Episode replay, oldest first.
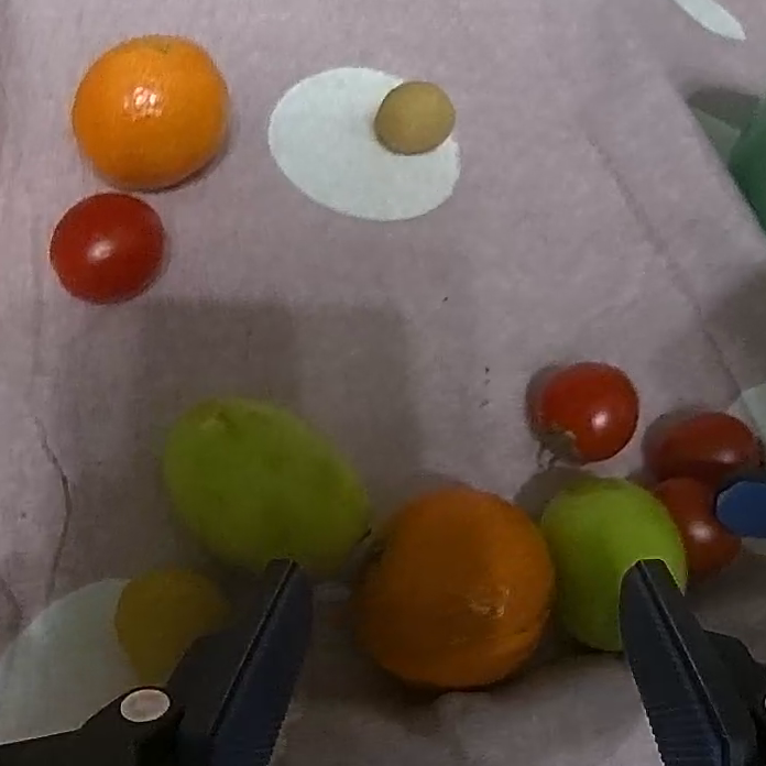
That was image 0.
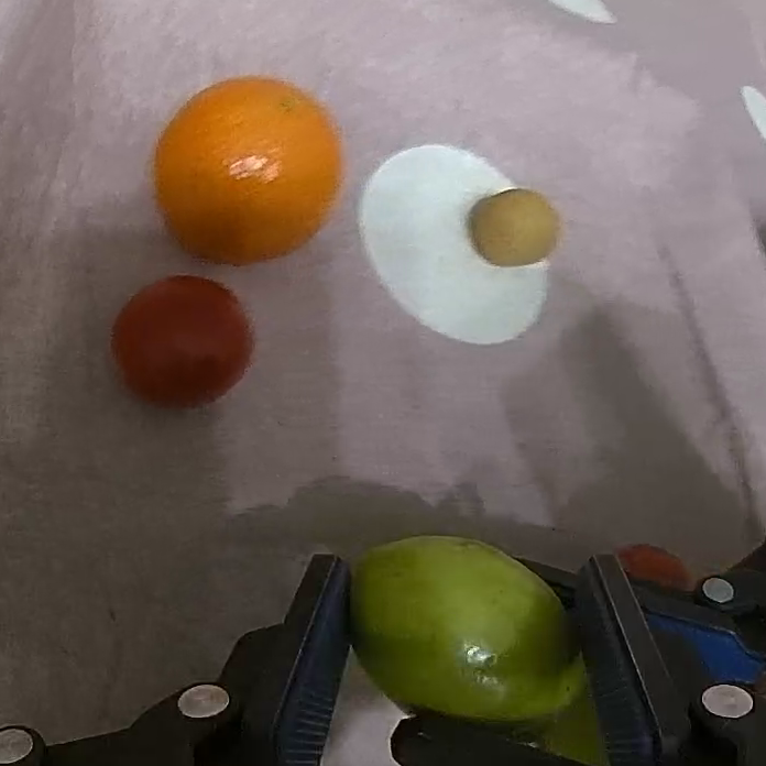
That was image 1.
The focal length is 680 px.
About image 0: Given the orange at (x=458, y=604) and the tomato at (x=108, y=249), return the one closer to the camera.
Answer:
The orange is nearer the lens.
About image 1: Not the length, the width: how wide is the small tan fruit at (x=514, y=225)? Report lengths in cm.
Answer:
3.0 cm
